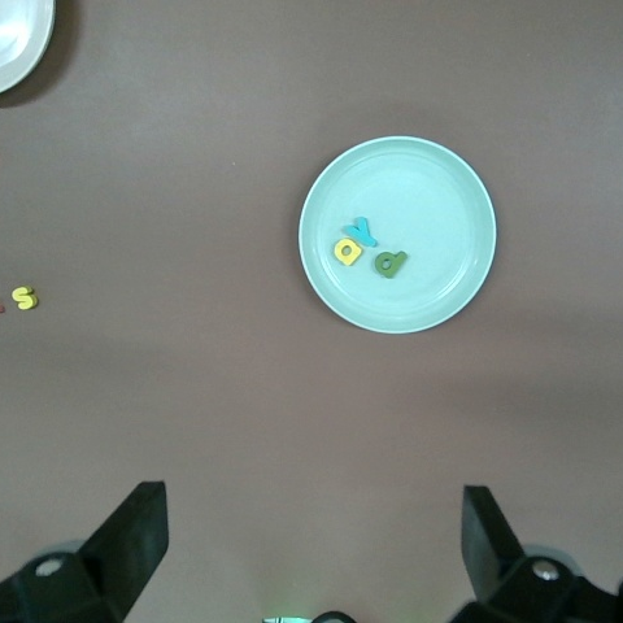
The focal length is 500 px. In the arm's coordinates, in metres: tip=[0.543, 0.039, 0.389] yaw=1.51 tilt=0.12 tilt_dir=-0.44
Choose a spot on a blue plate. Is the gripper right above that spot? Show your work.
Blue plate: at (422, 200)
Where the gripper would land: (354, 288)
Error right in the picture ≈ 0.071 m
Error up in the picture ≈ 0.092 m
Picture right, in the arm's axes = (cos(yaw), sin(yaw)) = (cos(1.51), sin(1.51)) = (0.061, 0.998)
Picture up, in the arm's axes = (-sin(yaw), cos(yaw)) = (-0.998, 0.061)
Move = error right × picture right + error up × picture up = 0.071 × (0.061, 0.998) + 0.092 × (-0.998, 0.061) = (-0.087, 0.076) m
Goal = tip + move = (0.543, 0.039) + (-0.087, 0.076) = (0.456, 0.115) m
Length of the move = √((-0.087)² + 0.076²) = 0.116 m
Lined up (within 0.02 m)? 0.116 ≥ 0.02, so no
